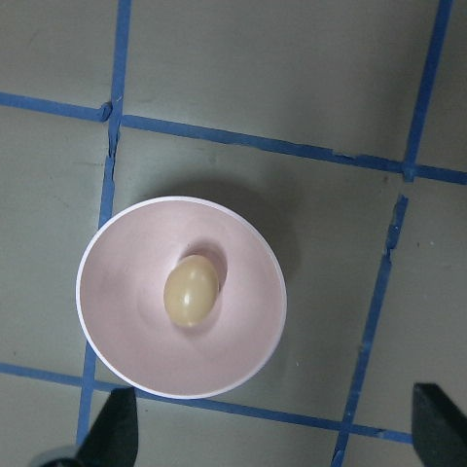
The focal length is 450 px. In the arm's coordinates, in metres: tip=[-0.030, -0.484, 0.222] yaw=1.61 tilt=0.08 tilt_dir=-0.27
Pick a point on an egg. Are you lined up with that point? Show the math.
Egg: at (191, 287)
Going straight down, the gripper lands at: (259, 266)
Error right in the image ~ -0.054 m
Error up in the image ~ -0.017 m
Image right, in the arm's axes = (cos(yaw), sin(yaw)) = (cos(1.61), sin(1.61)) = (-0.039, 0.999)
Image up, in the arm's axes = (-sin(yaw), cos(yaw)) = (-0.999, -0.039)
Move = error right * image right + error up * image up = -0.054 * (-0.039, 0.999) + (-0.017) * (-0.999, -0.039) = (0.019, -0.053) m
New position = tip + move = (-0.030, -0.484) + (0.019, -0.053) = (-0.011, -0.537) m
Length of the move = sqrt(0.019**2 + (-0.053)**2) = 0.056 m
Lined up (within 0.02 m)? 0.056 >= 0.02, so no
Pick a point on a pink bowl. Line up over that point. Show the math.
Pink bowl: at (165, 359)
Going straight down, the gripper lands at: (259, 266)
Error right in the image ~ -0.076 m
Error up in the image ~ -0.076 m
Image right, in the arm's axes = (cos(yaw), sin(yaw)) = (cos(1.61), sin(1.61)) = (-0.039, 0.999)
Image up, in the arm's axes = (-sin(yaw), cos(yaw)) = (-0.999, -0.039)
Move = error right * image right + error up * image up = -0.076 * (-0.039, 0.999) + (-0.076) * (-0.999, -0.039) = (0.079, -0.073) m
New position = tip + move = (-0.030, -0.484) + (0.079, -0.073) = (0.049, -0.557) m
Length of the move = sqrt(0.079**2 + (-0.073)**2) = 0.108 m
Lined up to begin with (within 0.02 m)? 0.108 >= 0.02, so no
